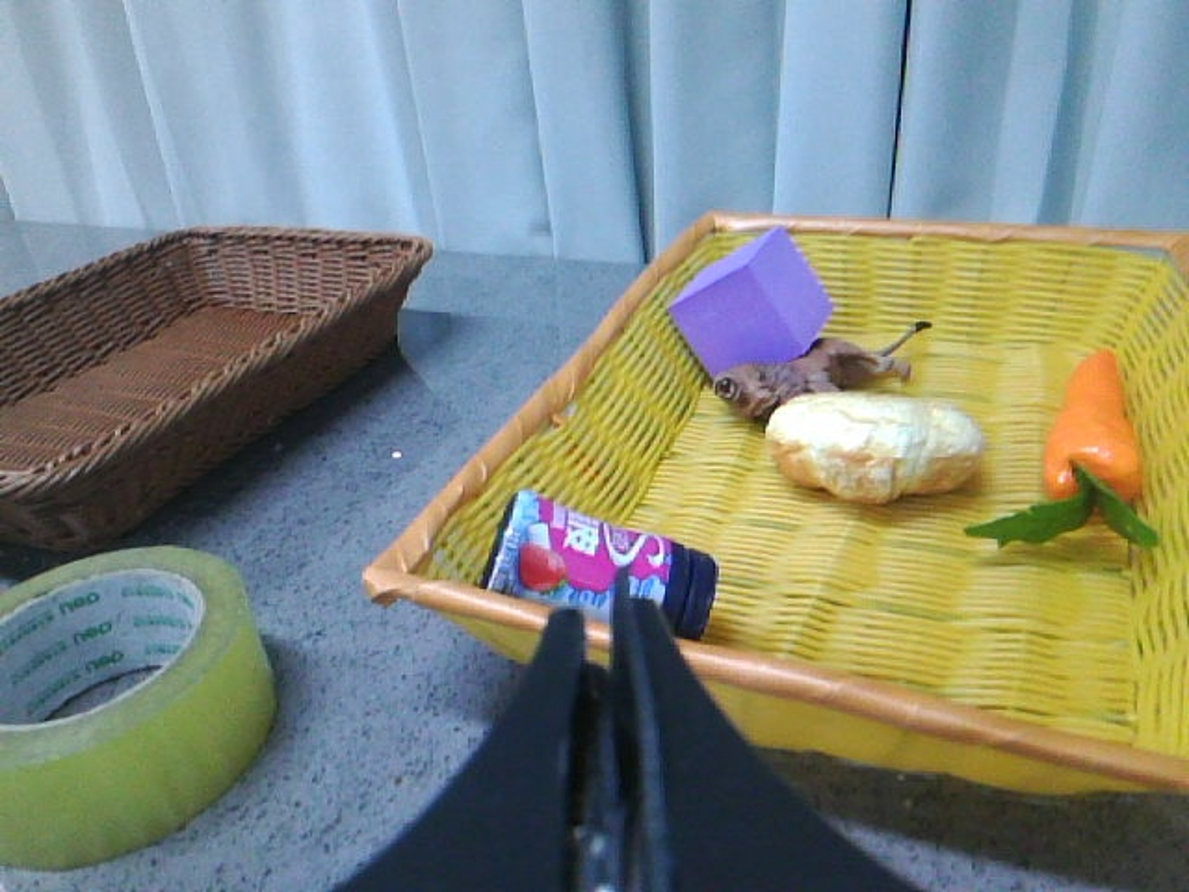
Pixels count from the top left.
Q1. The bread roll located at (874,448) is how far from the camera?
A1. 39.6 cm

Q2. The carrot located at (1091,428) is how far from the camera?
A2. 40.7 cm

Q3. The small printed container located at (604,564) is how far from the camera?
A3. 32.3 cm

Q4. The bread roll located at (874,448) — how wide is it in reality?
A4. 4.9 cm

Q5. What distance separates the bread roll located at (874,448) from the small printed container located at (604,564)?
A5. 14.4 cm

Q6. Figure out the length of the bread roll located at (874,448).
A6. 9.4 cm

